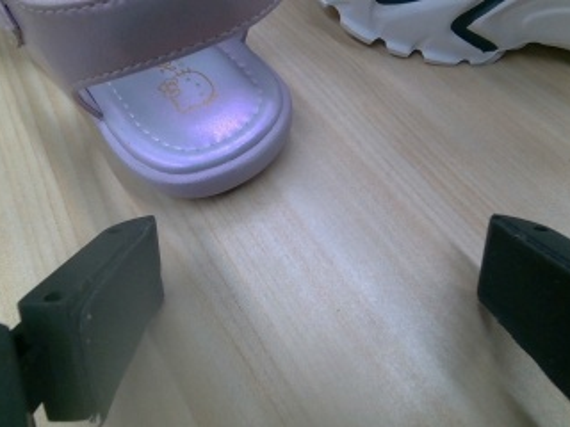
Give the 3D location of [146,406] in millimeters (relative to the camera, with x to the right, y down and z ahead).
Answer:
(-32, 45, 89)

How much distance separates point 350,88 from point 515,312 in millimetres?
91

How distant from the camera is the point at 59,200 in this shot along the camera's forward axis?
0.376ft

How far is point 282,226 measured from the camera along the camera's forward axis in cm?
11.1

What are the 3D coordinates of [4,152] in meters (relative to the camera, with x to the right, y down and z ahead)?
(-0.090, -0.020, 0.123)

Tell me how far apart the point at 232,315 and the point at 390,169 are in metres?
0.06

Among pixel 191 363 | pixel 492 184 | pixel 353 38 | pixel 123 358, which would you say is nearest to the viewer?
pixel 123 358

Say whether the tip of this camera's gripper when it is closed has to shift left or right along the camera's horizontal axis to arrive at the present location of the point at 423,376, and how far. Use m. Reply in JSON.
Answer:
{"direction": "right", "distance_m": 0.023}

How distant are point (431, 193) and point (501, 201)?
0.067 feet

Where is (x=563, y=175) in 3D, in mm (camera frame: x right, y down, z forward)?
(85, -12, 118)

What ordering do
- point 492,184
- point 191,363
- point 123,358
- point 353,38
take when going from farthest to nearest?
point 353,38 > point 492,184 > point 191,363 > point 123,358

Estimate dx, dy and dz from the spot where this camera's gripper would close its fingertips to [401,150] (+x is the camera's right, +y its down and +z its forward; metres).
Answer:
(0.028, -0.027, 0.011)

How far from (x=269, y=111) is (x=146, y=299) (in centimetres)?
6.1

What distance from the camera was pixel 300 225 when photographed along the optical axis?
0.11 metres

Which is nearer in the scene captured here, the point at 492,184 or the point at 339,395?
the point at 339,395

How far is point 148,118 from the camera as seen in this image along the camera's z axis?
111 mm

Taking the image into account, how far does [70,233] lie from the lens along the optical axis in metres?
0.11

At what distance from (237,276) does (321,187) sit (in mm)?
36

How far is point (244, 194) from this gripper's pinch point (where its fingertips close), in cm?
2.5

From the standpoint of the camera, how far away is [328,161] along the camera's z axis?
0.398 feet

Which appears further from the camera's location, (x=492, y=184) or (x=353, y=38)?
(x=353, y=38)

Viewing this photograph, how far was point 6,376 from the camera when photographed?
5.0cm

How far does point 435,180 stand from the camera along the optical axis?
117 millimetres

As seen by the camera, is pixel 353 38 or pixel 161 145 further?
pixel 353 38

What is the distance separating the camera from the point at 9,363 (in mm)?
51

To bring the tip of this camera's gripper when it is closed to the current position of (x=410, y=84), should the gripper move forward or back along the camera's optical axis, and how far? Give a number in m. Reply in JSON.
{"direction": "forward", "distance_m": 0.024}
